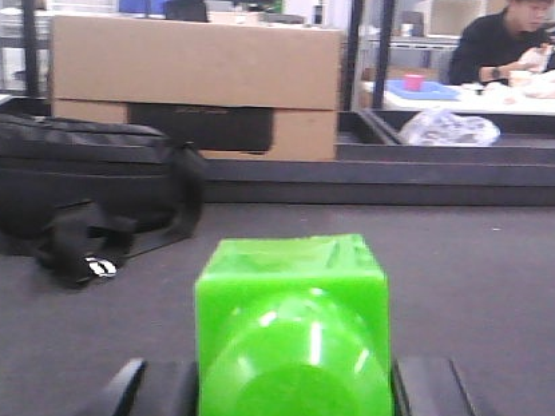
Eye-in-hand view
Input: Which is closest to the camera between the belt at (x=75, y=241) and the glossy green block at (x=294, y=364)?
Output: the glossy green block
Input: what depth is the spot at pixel (x=289, y=79) at
In inches, please. Roughly is fine.
Output: 41 inches
Input: Estimate the distance from the camera to the spot at pixel (x=198, y=138). In inches, please. Roughly is fine.
Output: 41 inches
Input: Are the camera and the cardboard box at (x=194, y=83) less than 60 inches apart? Reply YES or NO.
Output: YES
